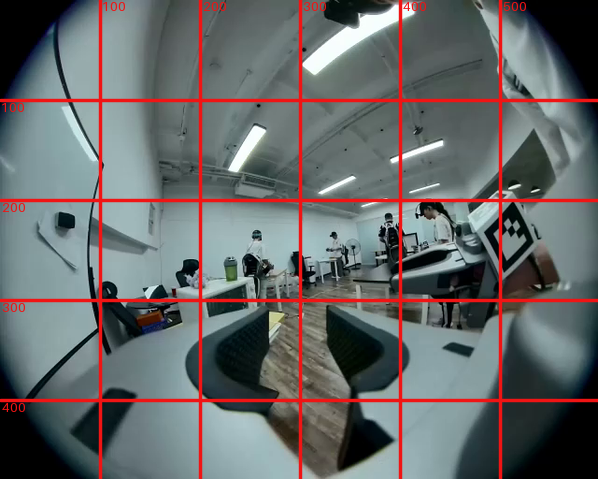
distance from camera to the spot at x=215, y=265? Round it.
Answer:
10 feet.
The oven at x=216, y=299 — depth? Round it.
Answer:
3 feet.
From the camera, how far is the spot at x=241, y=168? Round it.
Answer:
10 feet.
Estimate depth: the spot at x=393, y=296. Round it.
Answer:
8 feet.
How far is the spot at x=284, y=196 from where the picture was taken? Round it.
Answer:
13 feet.
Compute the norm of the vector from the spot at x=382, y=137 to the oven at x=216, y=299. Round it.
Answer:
14 feet.
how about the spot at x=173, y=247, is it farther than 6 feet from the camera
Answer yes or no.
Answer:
Yes.
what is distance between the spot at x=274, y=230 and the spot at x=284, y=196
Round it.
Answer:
3 feet.
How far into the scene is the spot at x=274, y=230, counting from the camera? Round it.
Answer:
14 feet.
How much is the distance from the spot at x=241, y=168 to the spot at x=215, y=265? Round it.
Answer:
8 feet.
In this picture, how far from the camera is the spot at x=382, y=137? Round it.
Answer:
9 feet.
